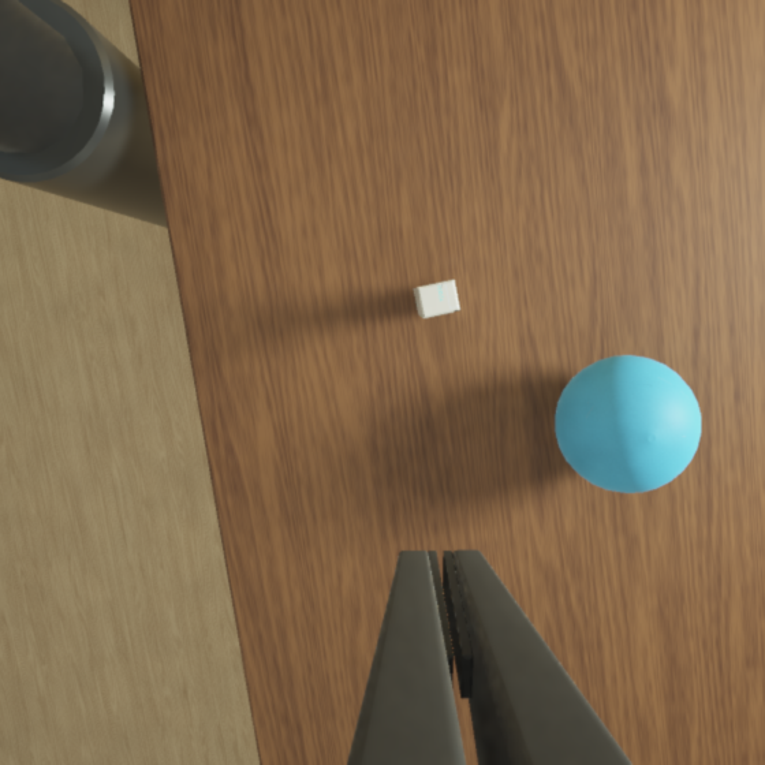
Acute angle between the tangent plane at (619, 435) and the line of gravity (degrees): 67°
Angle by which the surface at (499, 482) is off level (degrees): 0°
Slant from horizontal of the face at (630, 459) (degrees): 23°
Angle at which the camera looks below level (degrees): 83°
